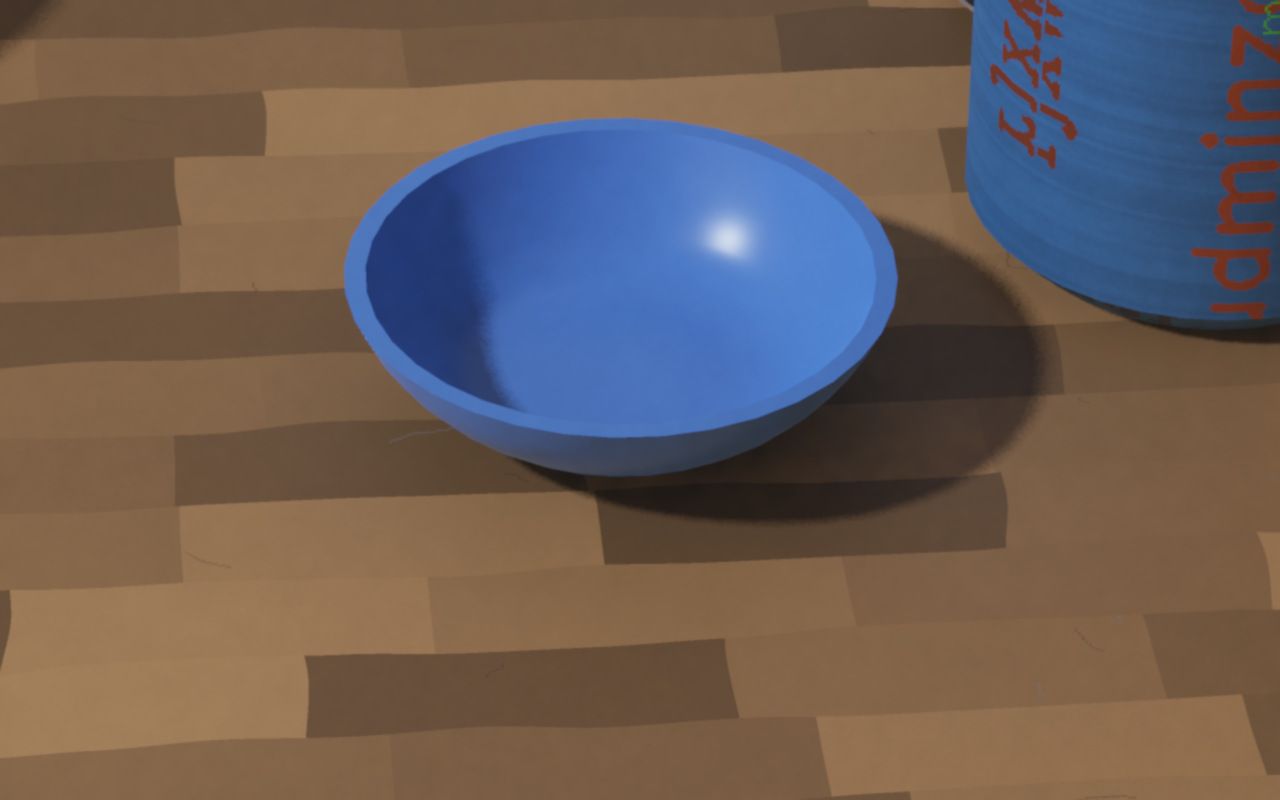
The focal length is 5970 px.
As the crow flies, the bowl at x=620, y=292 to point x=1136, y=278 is 2.9 inches.
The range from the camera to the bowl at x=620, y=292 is 34.1 inches.
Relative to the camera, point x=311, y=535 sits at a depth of 32.5 inches.
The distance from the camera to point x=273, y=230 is 34.9 inches.
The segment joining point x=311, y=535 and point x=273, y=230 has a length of 2.9 inches.
